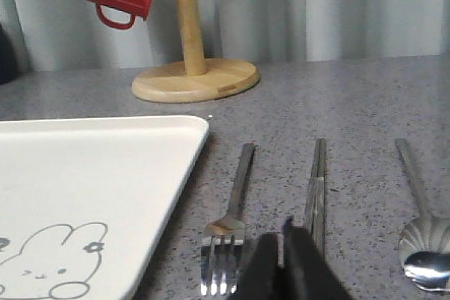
From the camera's viewpoint, on which side of the fork at 222,236 is the spoon at 437,259 not located: right or left? left
With columns numbered from the right edge, is the column shift that would bring the plate at 65,202 to the centre negative or positive? negative
Nudge the fork at 222,236 a little rightward in the picture: are the spoon at 437,259 and the fork at 222,236 then closer together or further apart? closer together
Which side edge of the image, right or left, would the plate at 65,202 reach first if pushed sideways along the shortest route out? left
